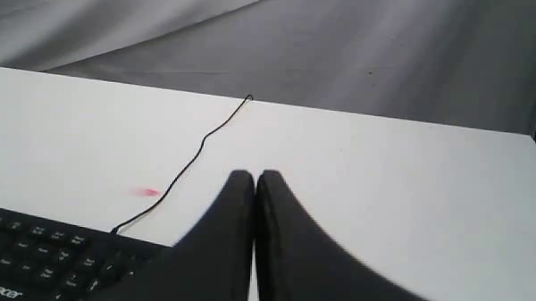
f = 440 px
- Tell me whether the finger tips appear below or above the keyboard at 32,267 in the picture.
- The finger tips appear above the keyboard at 32,267 in the picture.
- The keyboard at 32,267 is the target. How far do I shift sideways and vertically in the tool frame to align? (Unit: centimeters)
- Shift 16.9cm left and 16.8cm down.
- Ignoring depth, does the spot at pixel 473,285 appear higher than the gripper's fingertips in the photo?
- No.
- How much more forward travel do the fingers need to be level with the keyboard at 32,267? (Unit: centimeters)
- Around 18.0cm forward.
